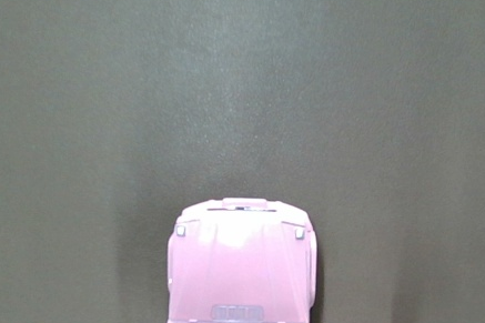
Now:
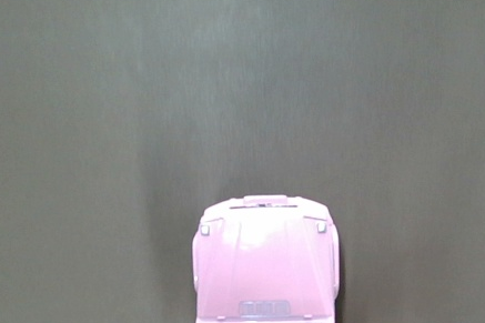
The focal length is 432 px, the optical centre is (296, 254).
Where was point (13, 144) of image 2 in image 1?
[6, 285]
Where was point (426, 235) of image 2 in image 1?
out of view
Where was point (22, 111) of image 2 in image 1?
[16, 254]
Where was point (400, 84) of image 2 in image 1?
[387, 243]
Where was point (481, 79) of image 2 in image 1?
[465, 240]
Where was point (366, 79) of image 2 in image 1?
[355, 237]
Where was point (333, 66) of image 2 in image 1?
[323, 223]
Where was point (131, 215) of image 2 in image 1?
out of view
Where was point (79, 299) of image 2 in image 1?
out of view
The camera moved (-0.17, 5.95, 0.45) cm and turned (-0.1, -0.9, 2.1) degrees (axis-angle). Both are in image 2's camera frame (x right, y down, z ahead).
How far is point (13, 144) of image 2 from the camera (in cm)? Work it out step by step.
Match in image 1: (6, 285)
Lens distortion: small
With the camera's turn undone = (6, 285) rotated by (0.1, 0.9, -2.1) degrees = (17, 294)
Shift in y = 294 - 144 = 150 px
Pixels from centre = 294 - 254 = 40 px
Depth = (focal length * move down - pixels from centre * move ahead) / shift = (432 * 5.95 - 40 * 0.45) / 150 = (2570.4 - 18) / 150 = 2552.4 / 150 = 17.0 cm
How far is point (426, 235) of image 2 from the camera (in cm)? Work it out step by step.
Match in image 1: out of view, so can't triangulate
Estimated depth: about 17.2 cm
